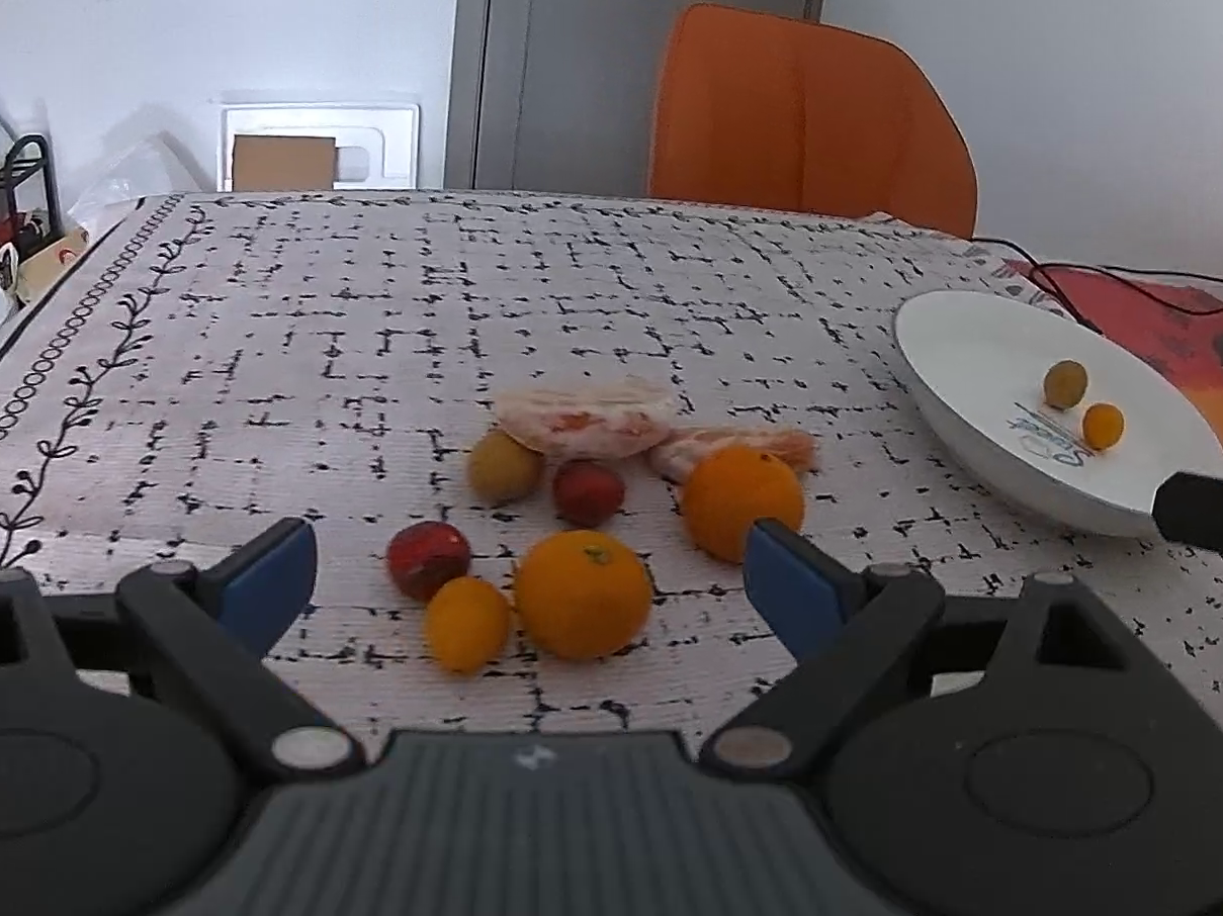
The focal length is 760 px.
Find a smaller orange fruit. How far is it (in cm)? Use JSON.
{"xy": [465, 621], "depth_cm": 18.5}
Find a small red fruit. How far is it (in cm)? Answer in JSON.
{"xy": [426, 557], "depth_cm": 20.2}
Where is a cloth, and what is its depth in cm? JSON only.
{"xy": [240, 361], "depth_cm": 30.4}
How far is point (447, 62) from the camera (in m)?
1.54
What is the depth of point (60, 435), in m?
0.24
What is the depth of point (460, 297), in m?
0.38
